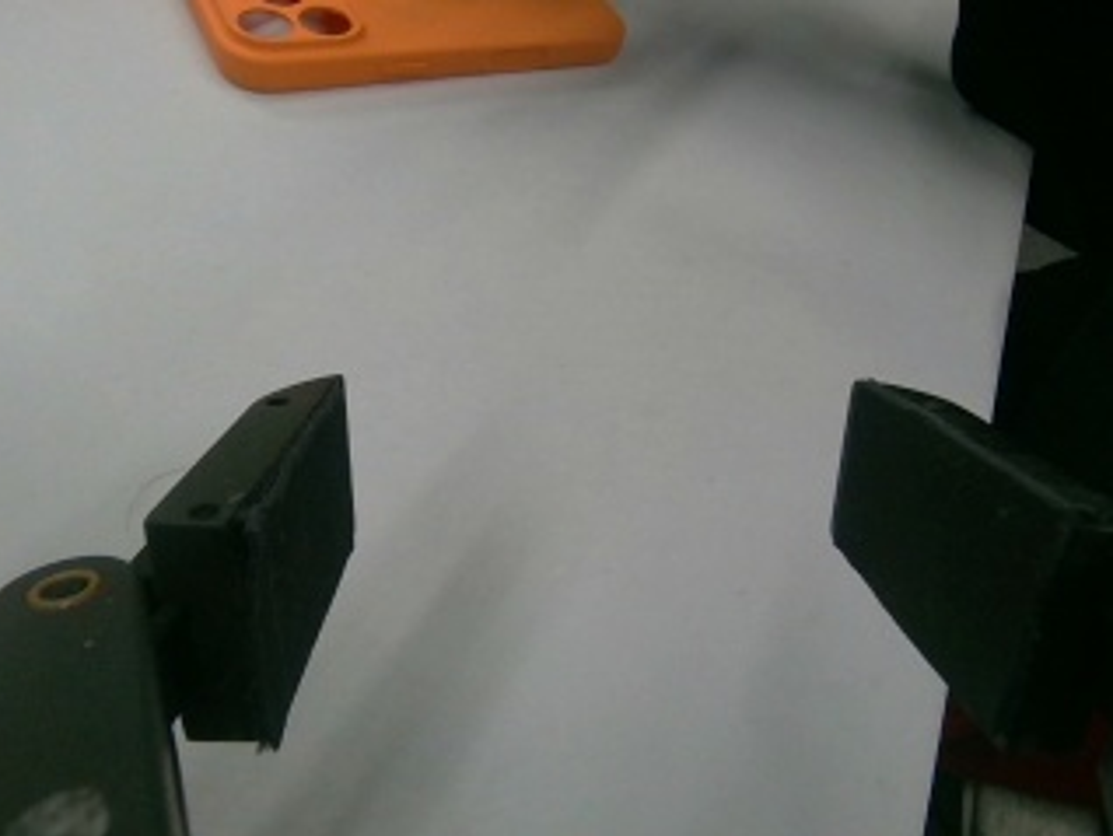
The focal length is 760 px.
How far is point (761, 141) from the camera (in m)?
0.288
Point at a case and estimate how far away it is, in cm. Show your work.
Location: (407, 36)
Edge pixels: (208, 47), (621, 47)
Size in pixels = 621 - 208 = 413 px
True size: about 14.8 cm
Distance from the camera = focal length * true size / size in pixels = 760 * 14.8 / 413 = 27.2 cm
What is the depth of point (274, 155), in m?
0.223
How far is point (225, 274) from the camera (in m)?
0.195
